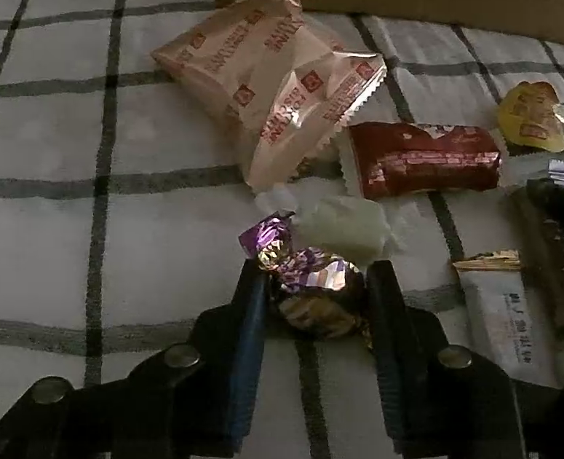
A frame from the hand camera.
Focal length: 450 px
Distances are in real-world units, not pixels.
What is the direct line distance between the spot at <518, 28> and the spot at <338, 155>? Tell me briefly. About 149 millimetres, straight-line.
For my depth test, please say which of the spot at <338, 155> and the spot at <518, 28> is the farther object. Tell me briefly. It's the spot at <518, 28>.
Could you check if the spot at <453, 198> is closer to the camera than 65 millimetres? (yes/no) no
